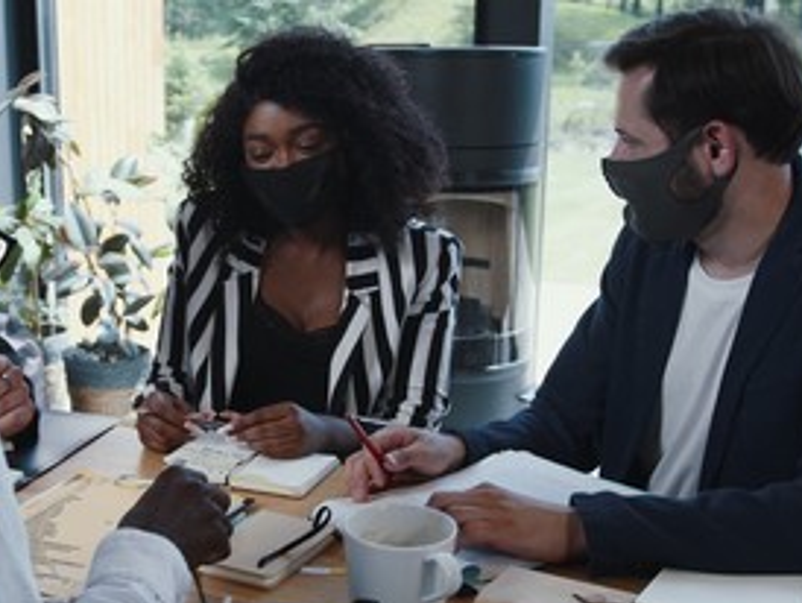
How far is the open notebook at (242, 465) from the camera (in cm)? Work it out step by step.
Endpoints: (174, 451), (322, 480)
Actual span ≈ 18.8 cm
Apparent span = √((322 - 174)² + (480 - 451)²) = 151 px
Focal length ≈ 1170 px
Depth = focal length × actual span / apparent span = 1170 × 18.8 / 151 = 145.7 cm
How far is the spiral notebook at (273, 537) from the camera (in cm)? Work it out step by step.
Endpoints: (202, 571), (334, 526)
Actual span ≈ 14.3 cm
Apparent span = √((334 - 202)² + (571 - 526)²) = 139 px
Depth = focal length × actual span / apparent span = 1170 × 14.3 / 139 = 120.4 cm
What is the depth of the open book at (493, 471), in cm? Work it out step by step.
Endpoints: (325, 504), (639, 494)
Actual span ≈ 37.1 cm
Apparent span = √((639 - 325)² + (504 - 494)²) = 314 px
Depth = focal length × actual span / apparent span = 1170 × 37.1 / 314 = 138.2 cm
